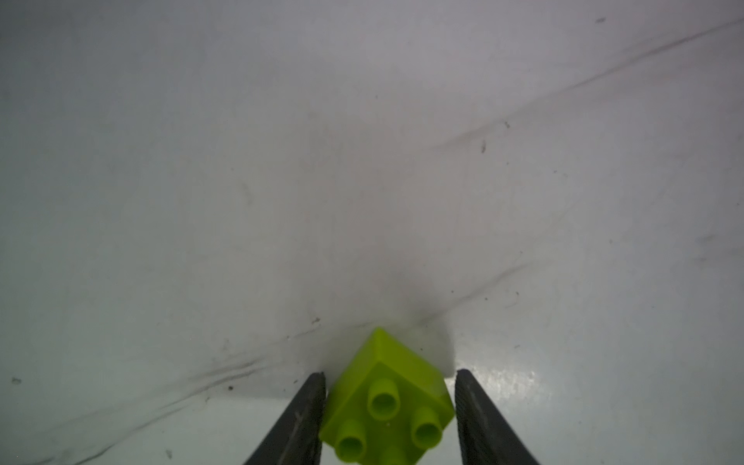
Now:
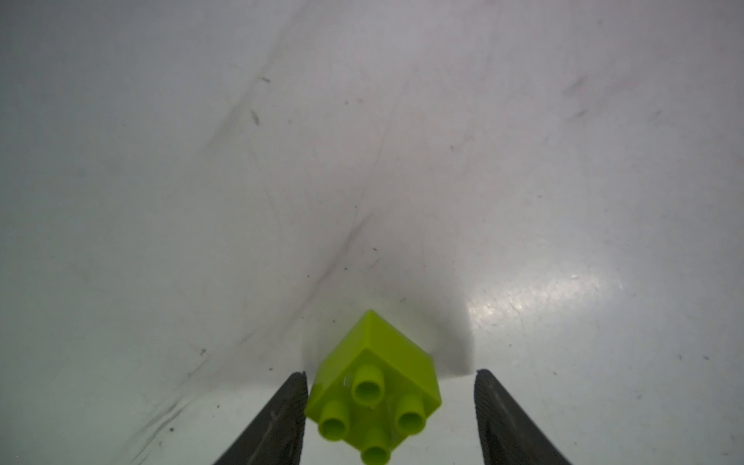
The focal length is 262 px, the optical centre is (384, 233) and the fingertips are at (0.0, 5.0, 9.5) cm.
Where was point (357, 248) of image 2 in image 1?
[504, 286]
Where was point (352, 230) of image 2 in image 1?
[508, 269]
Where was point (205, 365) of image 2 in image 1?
[309, 334]
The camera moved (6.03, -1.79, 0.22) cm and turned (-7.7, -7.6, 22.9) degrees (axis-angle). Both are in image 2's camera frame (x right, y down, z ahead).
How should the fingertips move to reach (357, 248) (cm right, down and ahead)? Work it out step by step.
In image 1: (504, 286)
Lens distortion: small
Without the rotation = (504, 286) rotated by (7.7, 7.6, -22.9) degrees = (553, 192)
Shift in x = 553 - 357 = 196 px
Pixels from centre = 553 - 384 = 169 px
Depth = (focal length * move right - pixels from centre * move ahead) / shift = (262 * 6.03 - 169 * 0.22) / 196 = (1579.86 - 37.18) / 196 = 1542.68 / 196 = 7.9 cm
Right of the camera = (x - centre x) * depth / focal length = (357 - 384) * 7.9 / 262 = -0.8 cm
Down from the camera = (y - centre y) * depth / focal length = (248 - 233) * 7.9 / 262 = 0.5 cm
Offset = (right, down, depth) - fingertips = (-0.8, 0.5, 7.9) - (0.0, 5.0, 9.5) = (-0.8, -4.5, -1.6) cm
Between the fingers? no
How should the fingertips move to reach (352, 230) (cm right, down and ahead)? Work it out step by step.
In image 1: (508, 269)
Lens distortion: small
Without the rotation = (508, 269) rotated by (7.7, 7.6, -22.9) degrees = (551, 174)
Shift in x = 551 - 352 = 199 px
Pixels from centre = 551 - 384 = 167 px
Depth = (focal length * move right - pixels from centre * move ahead) / shift = (262 * 6.03 - 167 * 0.22) / 199 = (1579.86 - 36.74) / 199 = 1543.12 / 199 = 7.8 cm
Right of the camera = (x - centre x) * depth / focal length = (352 - 384) * 7.8 / 262 = -1.0 cm
Down from the camera = (y - centre y) * depth / focal length = (230 - 233) * 7.8 / 262 = -0.1 cm
Offset = (right, down, depth) - fingertips = (-1.0, -0.1, 7.8) - (0.0, 5.0, 9.5) = (-1.0, -5.1, -1.7) cm
Between the fingers? no
